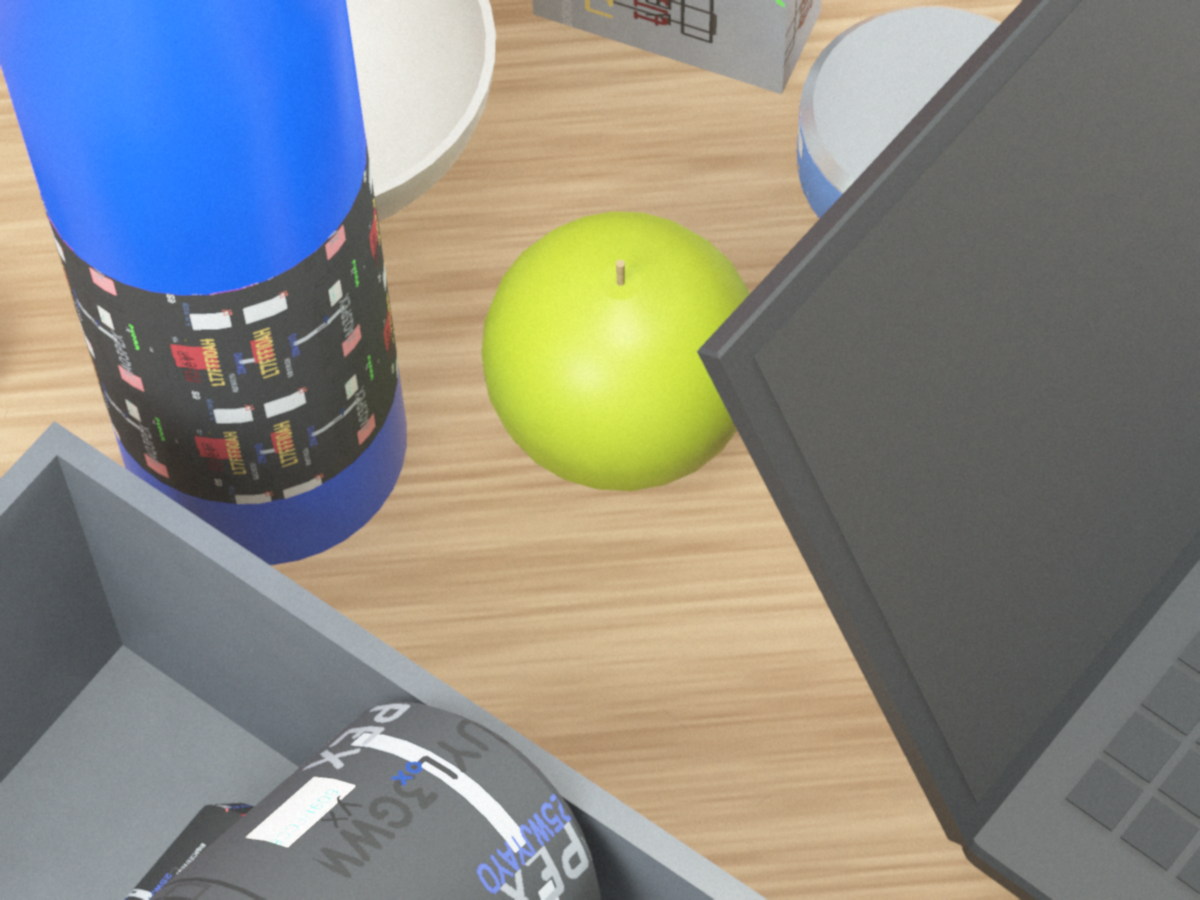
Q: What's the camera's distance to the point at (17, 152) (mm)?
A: Around 1022 mm
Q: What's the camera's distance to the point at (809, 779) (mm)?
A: Around 909 mm
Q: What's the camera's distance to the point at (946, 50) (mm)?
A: Around 993 mm
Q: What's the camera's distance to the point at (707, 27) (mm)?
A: Around 1012 mm
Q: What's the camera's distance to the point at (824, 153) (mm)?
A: Around 975 mm
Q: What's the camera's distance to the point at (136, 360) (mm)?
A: Around 850 mm
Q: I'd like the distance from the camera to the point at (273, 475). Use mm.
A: Around 898 mm
